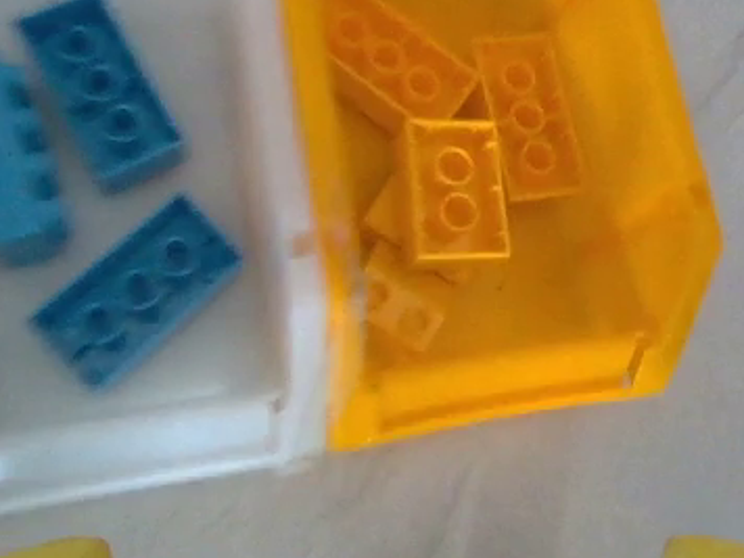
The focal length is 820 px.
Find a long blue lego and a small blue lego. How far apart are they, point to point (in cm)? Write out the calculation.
Long blue lego: pixel (130, 141), depth ~ 27.2 cm
Small blue lego: pixel (138, 293), depth ~ 26.5 cm
Offset across the image ~ 5.1 cm
Depth offset = 27.2 - 26.5 = 0.7 cm
Straight-line distance = sqrt(offset across the image**2 + depth offset**2) = sqrt(5.1**2 + 0.7**2) = 5.1 cm
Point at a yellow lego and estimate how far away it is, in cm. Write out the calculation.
Pixel: (521, 70)
Opposite edges: (512, 38), (550, 197)
Size in pixels = sqrt((550 - 512)**2 + (197 - 38)**2) = 163 px
Real size ~ 6.4 cm
Distance = focal length * real size / size in pixels = 820 * 6.4 / 163 = 32.2 cm
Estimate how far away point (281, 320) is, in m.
0.236
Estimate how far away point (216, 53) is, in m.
0.307
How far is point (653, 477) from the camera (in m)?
0.308
